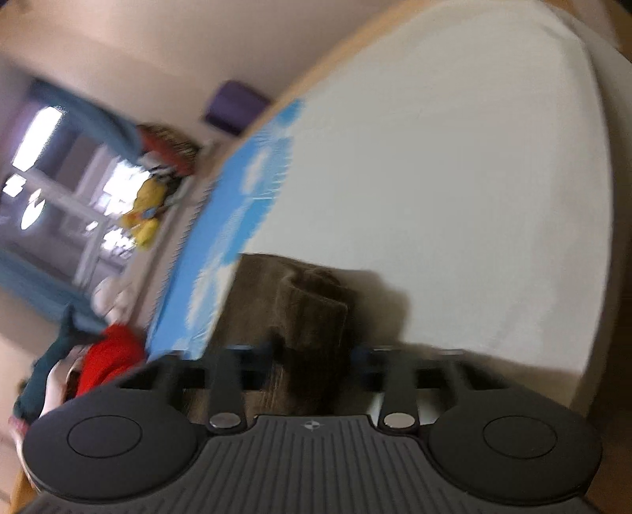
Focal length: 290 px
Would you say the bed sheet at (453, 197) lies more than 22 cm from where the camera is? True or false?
False
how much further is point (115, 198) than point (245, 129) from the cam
70.9 cm
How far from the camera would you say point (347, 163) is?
25.4 cm
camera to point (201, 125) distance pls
129.1 cm
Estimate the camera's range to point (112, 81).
104.6 cm
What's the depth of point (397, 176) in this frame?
18.5 cm
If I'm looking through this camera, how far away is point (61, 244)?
168.0 cm
